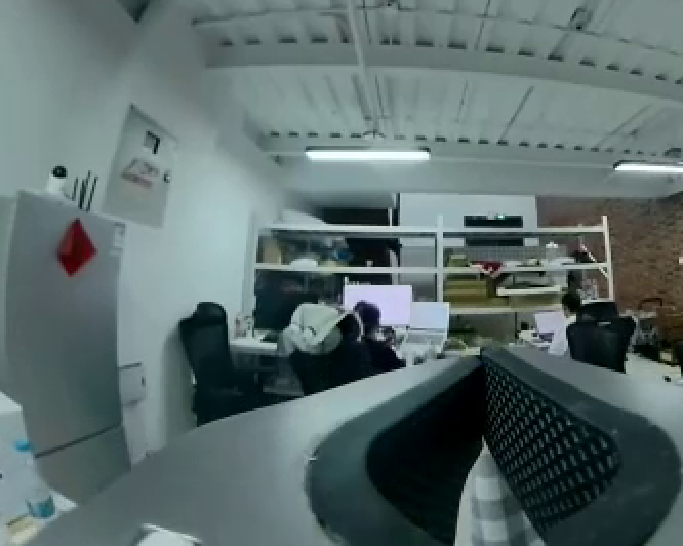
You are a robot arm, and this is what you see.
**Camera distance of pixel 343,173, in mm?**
3718 mm

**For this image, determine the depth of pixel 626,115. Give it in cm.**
175.7 cm

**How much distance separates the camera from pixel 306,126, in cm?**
313.6 cm

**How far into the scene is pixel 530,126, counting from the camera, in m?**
2.383 m

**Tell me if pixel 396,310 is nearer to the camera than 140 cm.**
Nope

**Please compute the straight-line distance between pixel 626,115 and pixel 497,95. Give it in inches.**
54.6 in

